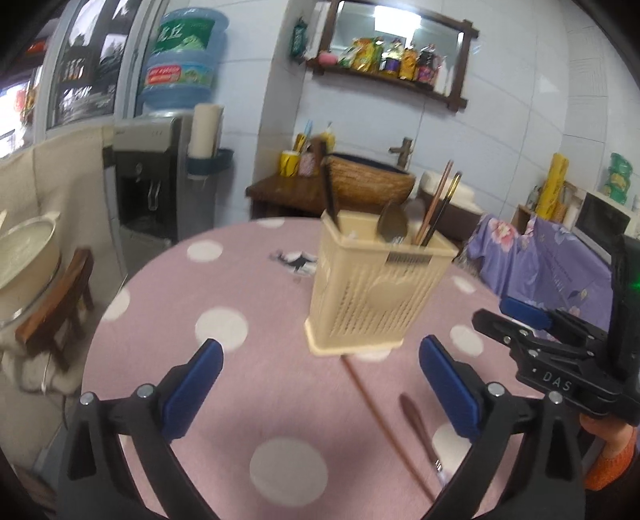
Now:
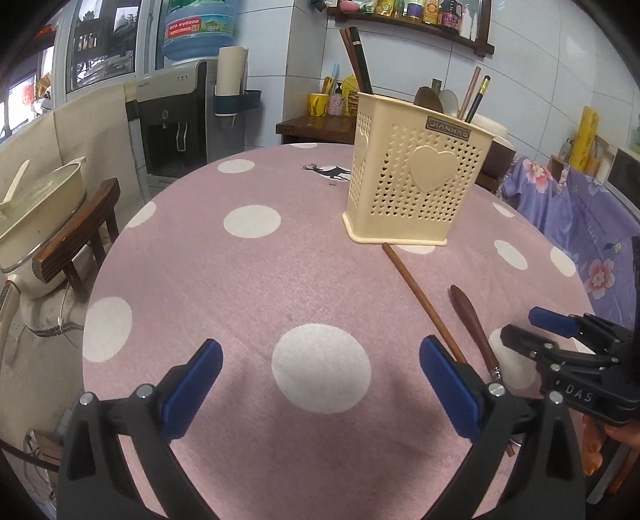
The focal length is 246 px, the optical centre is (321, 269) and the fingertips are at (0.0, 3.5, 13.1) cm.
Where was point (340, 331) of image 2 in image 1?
[301, 445]
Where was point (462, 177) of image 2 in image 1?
[419, 294]
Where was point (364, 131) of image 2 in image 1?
[324, 261]
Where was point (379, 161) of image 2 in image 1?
[337, 295]
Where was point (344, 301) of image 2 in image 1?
[305, 416]
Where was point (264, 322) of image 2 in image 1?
[240, 436]
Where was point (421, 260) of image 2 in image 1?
[376, 367]
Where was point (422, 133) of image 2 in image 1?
[382, 267]
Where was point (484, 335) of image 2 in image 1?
[427, 436]
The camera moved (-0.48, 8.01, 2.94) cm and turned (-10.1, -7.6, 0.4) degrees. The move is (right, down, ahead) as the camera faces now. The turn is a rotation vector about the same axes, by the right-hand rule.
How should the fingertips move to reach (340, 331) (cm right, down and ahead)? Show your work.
In image 1: (301, 445)
Lens distortion: too large to triangulate
Depth ≈ 18.2 cm
Right of the camera ≈ 1.4 cm
Down from the camera ≈ 4.8 cm
From the fingertips = (right, down, depth) - fingertips = (1.4, 4.8, 18.2) - (0.0, 3.5, 13.1) = (1.4, 1.3, 5.1) cm
Would closing now pinch that exact spot? no
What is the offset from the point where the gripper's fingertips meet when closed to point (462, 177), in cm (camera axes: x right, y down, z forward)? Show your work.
In image 1: (419, 294)
Lens distortion: too large to triangulate
Depth ≈ 21.6 cm
Right of the camera ≈ 15.0 cm
Down from the camera ≈ -9.7 cm
From the fingertips = (right, down, depth) - fingertips = (15.0, -9.7, 21.6) - (0.0, 3.5, 13.1) = (15.0, -13.2, 8.5) cm
Would closing now pinch that exact spot? no
